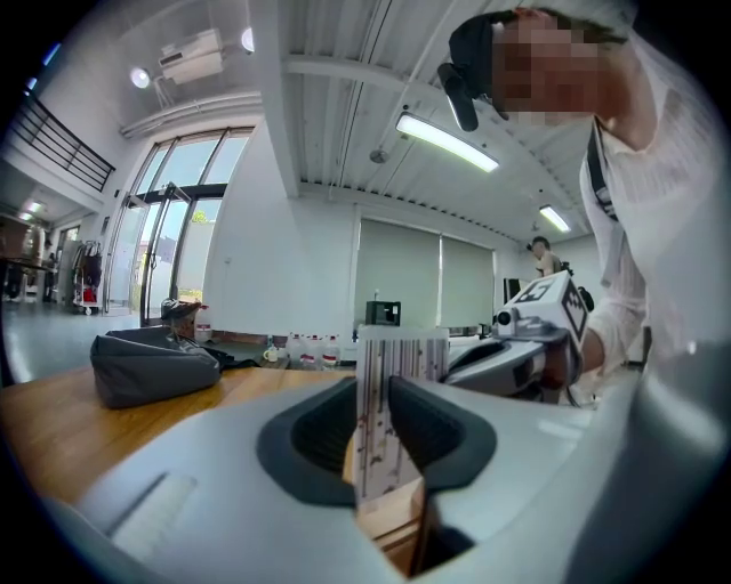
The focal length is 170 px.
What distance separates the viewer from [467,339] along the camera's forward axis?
3.317 m

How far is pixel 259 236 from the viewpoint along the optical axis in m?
2.398

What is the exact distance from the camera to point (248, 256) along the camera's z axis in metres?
2.344

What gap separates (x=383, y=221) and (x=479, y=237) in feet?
7.538

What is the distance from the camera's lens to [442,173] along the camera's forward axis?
2.103m

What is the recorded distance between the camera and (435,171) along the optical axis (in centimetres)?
208.0

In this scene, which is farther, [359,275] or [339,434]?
[359,275]

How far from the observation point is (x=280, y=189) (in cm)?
247.4

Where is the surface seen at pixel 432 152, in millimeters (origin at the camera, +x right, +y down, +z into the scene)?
(789, -1744, 1729)

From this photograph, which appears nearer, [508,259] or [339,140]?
[339,140]

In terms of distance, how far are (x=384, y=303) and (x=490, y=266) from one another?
3.216 meters

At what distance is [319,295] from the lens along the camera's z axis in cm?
260.8

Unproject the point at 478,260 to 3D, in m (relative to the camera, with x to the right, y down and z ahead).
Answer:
(2.533, -0.728, 3.588)

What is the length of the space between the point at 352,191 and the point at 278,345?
276.3 cm

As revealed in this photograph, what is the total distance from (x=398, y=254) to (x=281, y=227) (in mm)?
2046

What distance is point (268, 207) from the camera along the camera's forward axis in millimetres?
2432

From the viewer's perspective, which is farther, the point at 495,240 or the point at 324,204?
the point at 495,240
